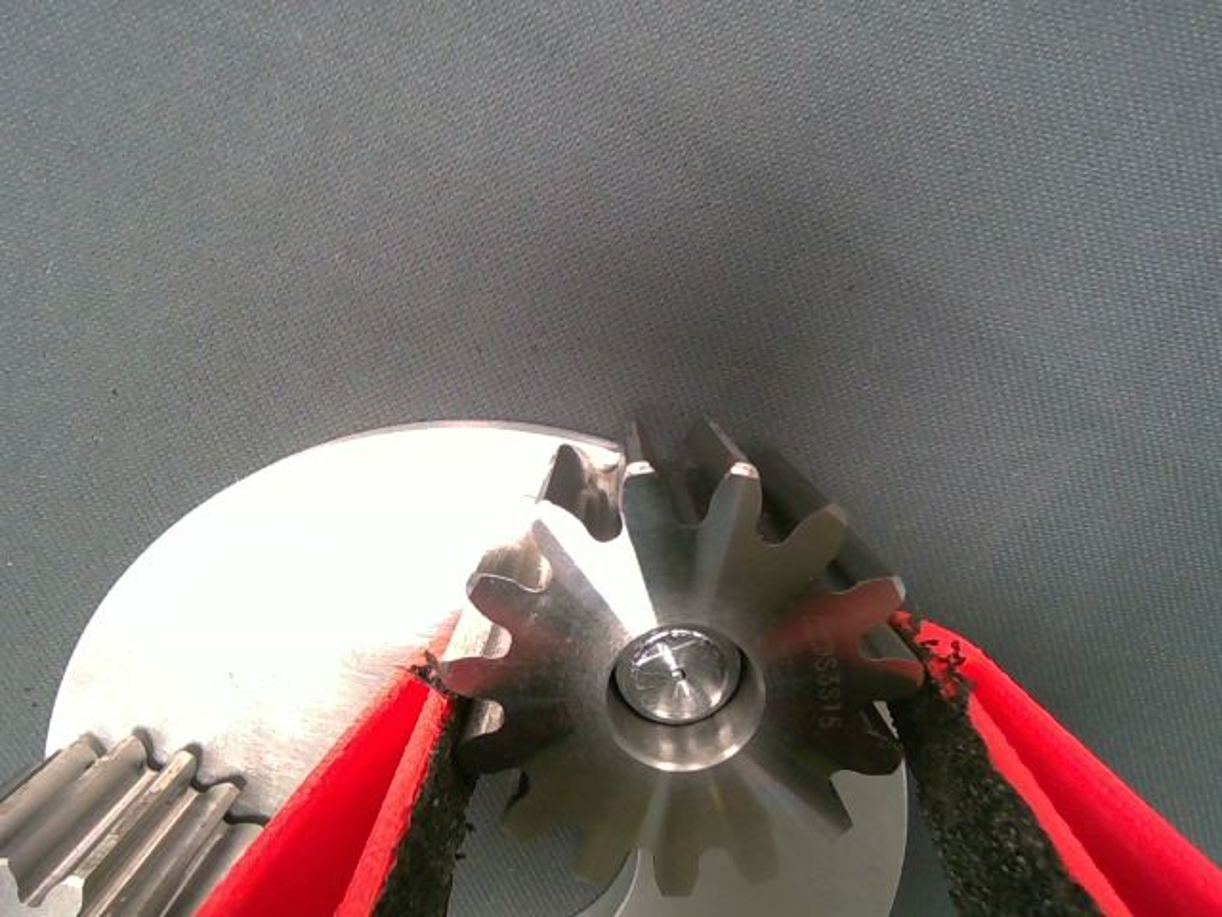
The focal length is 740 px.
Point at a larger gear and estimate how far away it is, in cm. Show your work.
Pixel: (688, 652)
Endpoints: (501, 549), (829, 777)
Size in the image = √((829 - 501)² + (777 - 549)²) = 399 px
True size ≈ 4.2 cm
Distance from the camera = focal length · true size / size in the image = 740 · 4.2 / 399 = 7.8 cm
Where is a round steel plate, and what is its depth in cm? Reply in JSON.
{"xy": [287, 595], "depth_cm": 10.5}
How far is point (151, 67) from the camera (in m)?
0.093
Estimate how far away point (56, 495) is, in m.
0.107
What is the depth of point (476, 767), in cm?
7.7
